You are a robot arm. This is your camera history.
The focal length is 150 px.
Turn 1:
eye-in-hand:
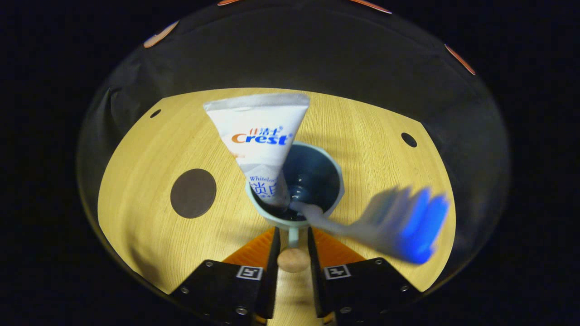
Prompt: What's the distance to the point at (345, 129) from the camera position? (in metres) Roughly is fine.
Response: 0.34 m

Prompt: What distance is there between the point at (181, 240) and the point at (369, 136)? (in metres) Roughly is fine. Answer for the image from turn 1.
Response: 0.50 m

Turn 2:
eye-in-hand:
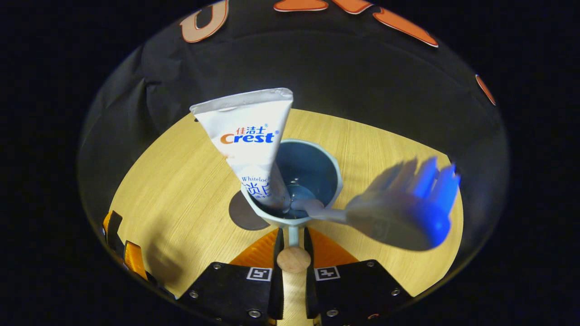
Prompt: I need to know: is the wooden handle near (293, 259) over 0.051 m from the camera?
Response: Yes

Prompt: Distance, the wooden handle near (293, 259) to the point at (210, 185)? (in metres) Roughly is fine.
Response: 0.26 m

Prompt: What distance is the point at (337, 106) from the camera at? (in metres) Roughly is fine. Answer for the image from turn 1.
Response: 0.38 m

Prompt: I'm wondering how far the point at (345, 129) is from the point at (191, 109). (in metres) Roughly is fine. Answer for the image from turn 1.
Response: 0.49 m

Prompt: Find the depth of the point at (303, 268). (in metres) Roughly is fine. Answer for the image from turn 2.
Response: 0.07 m

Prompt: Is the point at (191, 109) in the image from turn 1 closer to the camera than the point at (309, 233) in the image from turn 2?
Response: No

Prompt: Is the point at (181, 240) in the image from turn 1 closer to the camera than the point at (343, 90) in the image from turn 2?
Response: Yes

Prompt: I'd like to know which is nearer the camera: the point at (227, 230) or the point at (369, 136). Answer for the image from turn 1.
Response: The point at (227, 230)

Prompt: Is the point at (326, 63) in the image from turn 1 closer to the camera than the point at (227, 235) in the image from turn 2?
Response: No

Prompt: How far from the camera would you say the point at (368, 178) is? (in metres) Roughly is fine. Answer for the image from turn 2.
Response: 0.30 m

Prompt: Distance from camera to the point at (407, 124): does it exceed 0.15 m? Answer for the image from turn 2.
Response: Yes

